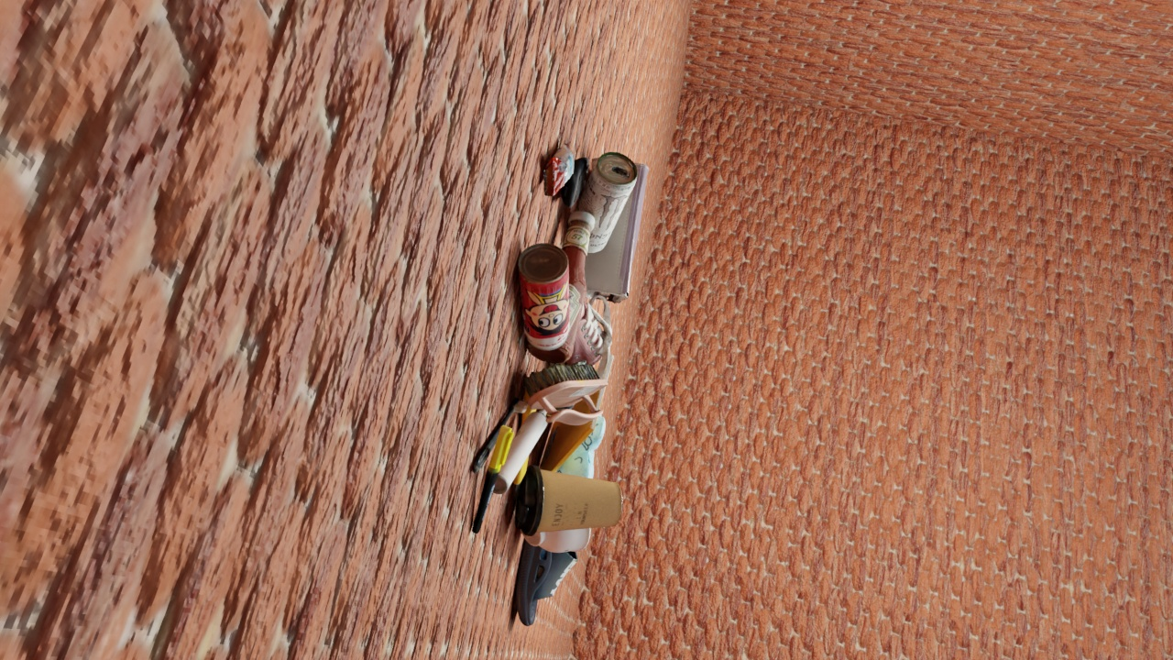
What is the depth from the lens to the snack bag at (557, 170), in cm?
95.5
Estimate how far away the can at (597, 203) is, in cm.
111.8
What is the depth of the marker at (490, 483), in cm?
87.3
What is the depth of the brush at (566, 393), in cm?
101.6
